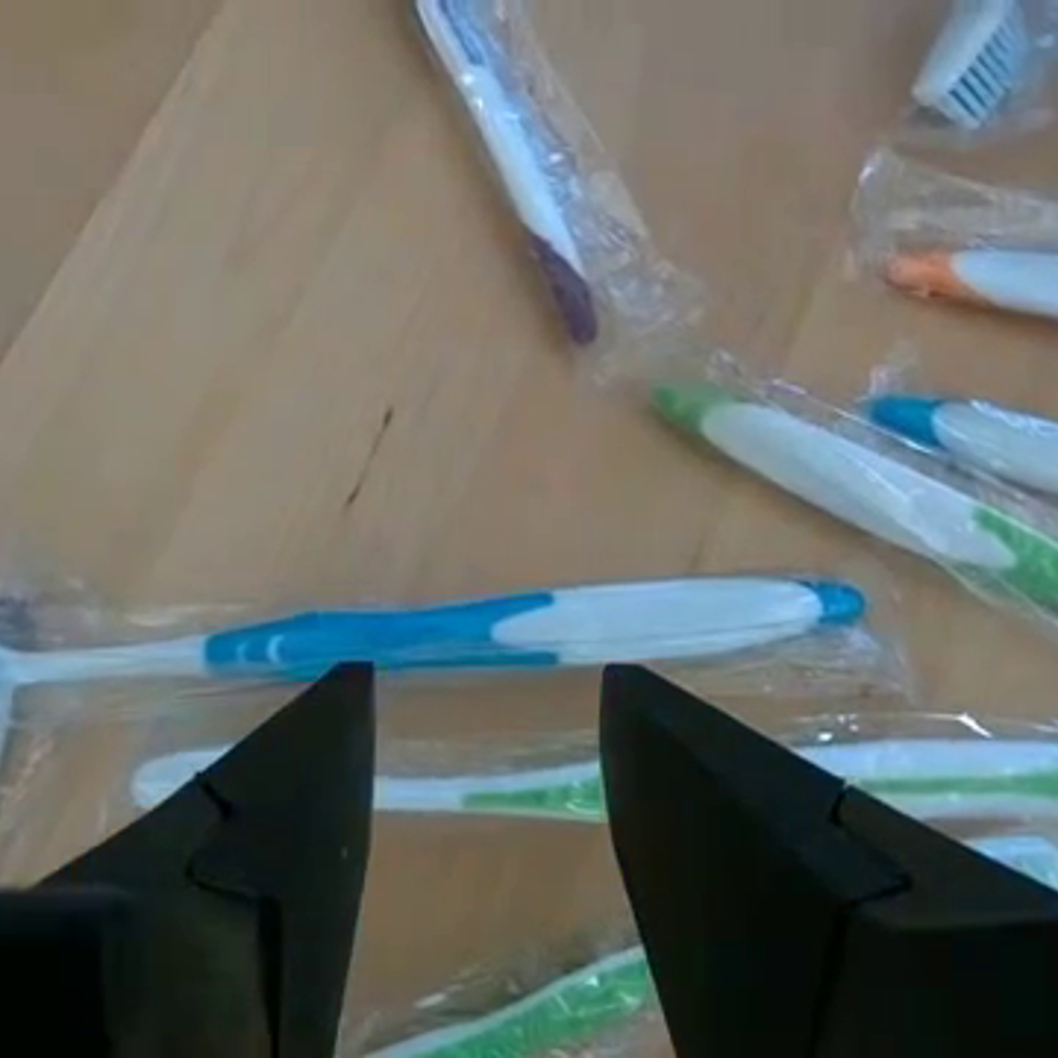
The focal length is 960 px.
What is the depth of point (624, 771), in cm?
9.6
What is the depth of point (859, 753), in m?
0.163
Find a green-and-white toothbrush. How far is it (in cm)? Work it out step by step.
Position in the image: (847, 480)
Endpoints: (982, 587), (1015, 518)
Size in pixels = √((1015 - 982)² + (587 - 518)²) = 76 px
Real size ≈ 1.4 cm
Depth = focal length · real size / size in pixels = 960 · 1.4 / 76 = 17.7 cm
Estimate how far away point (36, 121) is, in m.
0.200
